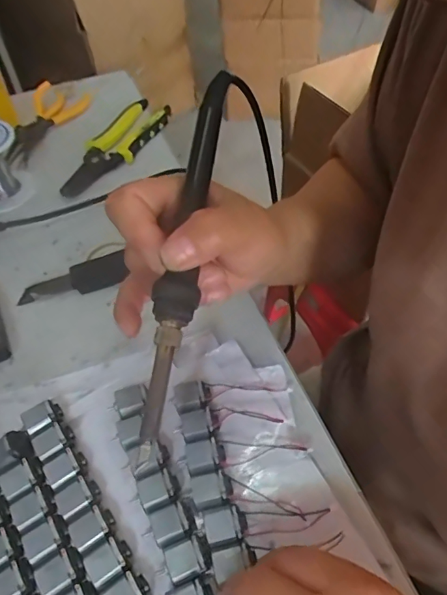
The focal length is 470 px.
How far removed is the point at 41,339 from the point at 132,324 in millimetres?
141

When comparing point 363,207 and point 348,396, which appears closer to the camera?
point 363,207

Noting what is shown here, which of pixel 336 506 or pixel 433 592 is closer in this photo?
pixel 336 506

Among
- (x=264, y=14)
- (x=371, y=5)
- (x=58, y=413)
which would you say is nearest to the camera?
(x=58, y=413)

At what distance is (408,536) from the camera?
0.351m

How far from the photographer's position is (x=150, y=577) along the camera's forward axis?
9.84 inches

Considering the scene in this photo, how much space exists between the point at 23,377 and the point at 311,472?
20.7 cm

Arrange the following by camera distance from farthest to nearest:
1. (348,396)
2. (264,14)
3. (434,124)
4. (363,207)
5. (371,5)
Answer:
(371,5)
(264,14)
(348,396)
(363,207)
(434,124)

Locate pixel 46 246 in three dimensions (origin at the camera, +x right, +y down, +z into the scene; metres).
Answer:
(-0.155, -0.045, 0.416)

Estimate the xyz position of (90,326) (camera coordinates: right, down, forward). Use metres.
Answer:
(-0.100, 0.022, 0.358)

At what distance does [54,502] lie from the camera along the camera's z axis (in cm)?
26.7

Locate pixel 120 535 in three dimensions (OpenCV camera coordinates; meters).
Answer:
(-0.057, 0.132, 0.262)

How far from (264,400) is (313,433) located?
37 millimetres

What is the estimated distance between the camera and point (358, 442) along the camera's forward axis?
389mm

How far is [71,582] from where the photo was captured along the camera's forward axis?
0.784ft

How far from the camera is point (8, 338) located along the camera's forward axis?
1.159 ft

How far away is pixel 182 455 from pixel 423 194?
0.661ft

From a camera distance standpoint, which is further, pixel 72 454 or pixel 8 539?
pixel 72 454

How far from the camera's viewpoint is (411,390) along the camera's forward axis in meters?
0.260

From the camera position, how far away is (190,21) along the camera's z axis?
1461mm

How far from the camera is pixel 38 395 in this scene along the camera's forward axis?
327 mm

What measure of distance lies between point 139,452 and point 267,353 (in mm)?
109

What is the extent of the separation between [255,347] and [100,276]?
0.138 metres
